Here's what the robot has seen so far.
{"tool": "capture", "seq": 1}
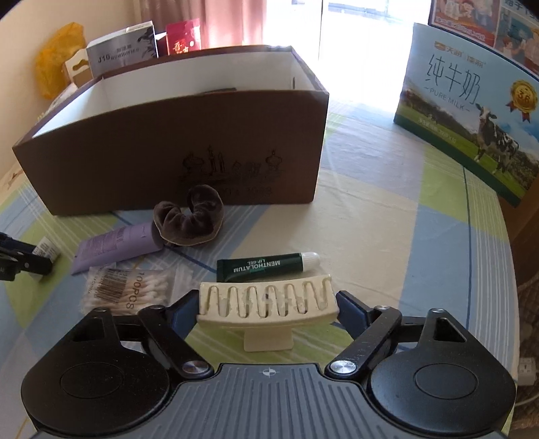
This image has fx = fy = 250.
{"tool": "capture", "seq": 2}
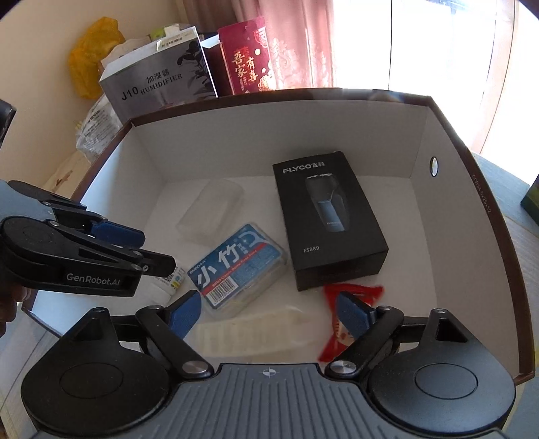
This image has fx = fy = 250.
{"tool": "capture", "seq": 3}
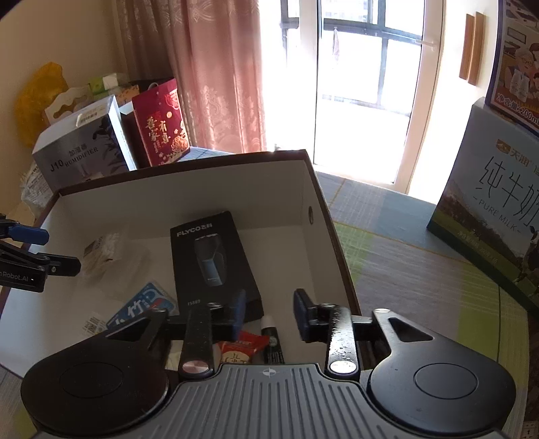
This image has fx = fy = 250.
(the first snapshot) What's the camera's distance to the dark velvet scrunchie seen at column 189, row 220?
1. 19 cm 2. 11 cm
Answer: 1
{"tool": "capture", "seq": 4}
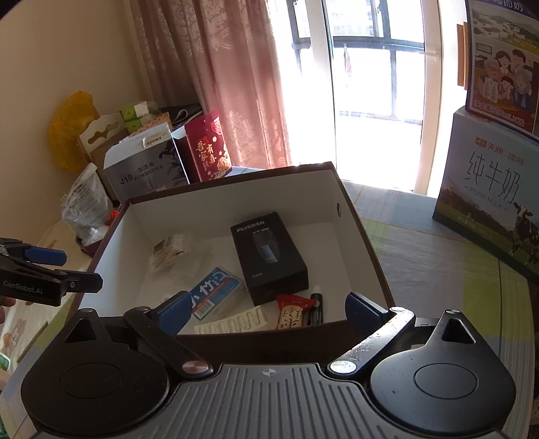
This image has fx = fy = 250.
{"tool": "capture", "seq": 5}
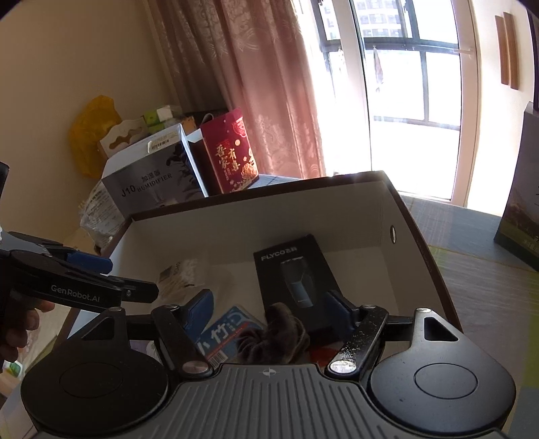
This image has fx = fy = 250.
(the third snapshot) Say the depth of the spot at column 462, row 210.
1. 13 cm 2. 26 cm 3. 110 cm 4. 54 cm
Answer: 2
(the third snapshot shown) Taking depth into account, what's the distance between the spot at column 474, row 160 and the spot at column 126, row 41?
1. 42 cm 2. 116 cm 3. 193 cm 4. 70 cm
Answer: 3
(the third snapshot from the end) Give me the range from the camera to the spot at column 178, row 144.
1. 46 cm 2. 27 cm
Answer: 1
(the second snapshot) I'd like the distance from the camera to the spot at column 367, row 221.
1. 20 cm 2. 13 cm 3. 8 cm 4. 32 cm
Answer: 1
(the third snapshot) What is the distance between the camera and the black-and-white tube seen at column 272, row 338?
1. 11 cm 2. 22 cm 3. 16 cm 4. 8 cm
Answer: 2
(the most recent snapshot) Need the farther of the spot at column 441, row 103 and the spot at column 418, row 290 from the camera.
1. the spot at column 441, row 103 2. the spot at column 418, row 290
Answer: 1
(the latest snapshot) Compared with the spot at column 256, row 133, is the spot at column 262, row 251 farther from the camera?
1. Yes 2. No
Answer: 2
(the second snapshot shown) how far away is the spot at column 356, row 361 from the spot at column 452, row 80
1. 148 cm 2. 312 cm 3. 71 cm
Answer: 1
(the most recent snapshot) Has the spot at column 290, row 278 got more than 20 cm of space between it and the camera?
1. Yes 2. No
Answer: 1
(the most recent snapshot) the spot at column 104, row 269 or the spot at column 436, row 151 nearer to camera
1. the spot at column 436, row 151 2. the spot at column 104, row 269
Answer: 2
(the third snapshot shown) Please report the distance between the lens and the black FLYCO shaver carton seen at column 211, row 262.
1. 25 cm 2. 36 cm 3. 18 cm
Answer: 1
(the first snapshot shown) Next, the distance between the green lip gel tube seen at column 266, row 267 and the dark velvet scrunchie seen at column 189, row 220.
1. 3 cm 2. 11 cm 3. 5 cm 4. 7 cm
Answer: 4
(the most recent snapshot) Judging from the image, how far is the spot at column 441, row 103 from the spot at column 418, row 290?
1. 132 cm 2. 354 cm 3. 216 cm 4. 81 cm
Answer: 1
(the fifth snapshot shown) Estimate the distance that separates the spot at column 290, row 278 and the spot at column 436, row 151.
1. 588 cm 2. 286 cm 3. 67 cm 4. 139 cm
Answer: 4
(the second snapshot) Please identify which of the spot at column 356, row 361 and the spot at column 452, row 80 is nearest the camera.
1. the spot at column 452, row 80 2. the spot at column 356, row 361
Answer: 2
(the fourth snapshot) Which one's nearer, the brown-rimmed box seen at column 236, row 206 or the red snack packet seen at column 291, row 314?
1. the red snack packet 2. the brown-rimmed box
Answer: 1
